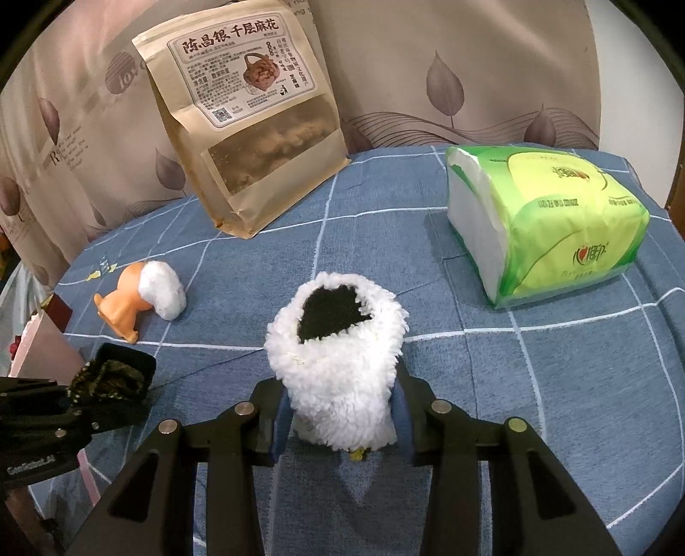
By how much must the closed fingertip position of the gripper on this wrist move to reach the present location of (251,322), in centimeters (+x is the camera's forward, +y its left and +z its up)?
(3.9, 6.1, 1.5)

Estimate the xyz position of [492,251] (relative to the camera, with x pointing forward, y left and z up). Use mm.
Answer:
(117, -76, 20)

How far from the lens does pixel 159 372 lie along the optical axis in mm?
155

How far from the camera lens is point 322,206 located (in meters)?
0.244

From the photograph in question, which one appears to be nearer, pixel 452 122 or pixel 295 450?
pixel 295 450

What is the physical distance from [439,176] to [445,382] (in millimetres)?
211

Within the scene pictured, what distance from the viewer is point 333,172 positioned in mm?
291

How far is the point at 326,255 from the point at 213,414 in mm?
133

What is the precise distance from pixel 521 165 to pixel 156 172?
0.514 meters

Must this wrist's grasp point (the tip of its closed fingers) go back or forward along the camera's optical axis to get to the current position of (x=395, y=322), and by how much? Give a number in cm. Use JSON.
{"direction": "back", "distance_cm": 2.3}

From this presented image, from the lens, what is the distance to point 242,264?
8.39 inches

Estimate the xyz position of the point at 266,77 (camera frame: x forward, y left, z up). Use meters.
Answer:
(0.187, 0.073, 0.208)

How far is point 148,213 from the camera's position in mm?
405

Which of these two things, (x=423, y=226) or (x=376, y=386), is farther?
(x=423, y=226)

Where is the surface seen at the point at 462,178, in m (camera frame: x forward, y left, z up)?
(0.129, -0.069, 0.064)

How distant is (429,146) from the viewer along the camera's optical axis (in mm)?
295

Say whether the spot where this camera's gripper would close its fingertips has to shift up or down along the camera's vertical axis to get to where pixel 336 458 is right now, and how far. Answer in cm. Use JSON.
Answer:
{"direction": "down", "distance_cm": 3.9}

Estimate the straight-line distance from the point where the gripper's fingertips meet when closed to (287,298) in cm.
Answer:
6.7

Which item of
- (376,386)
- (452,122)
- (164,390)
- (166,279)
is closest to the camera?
(376,386)

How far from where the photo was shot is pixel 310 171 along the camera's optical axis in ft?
0.858

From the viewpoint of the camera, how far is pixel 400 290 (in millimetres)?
157

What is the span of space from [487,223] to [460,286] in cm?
4.7

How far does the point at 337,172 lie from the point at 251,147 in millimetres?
118

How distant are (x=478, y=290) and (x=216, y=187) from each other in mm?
218

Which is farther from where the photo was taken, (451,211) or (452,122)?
(452,122)

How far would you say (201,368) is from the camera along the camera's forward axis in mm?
151

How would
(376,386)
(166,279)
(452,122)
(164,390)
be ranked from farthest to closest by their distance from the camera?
(452,122), (166,279), (164,390), (376,386)
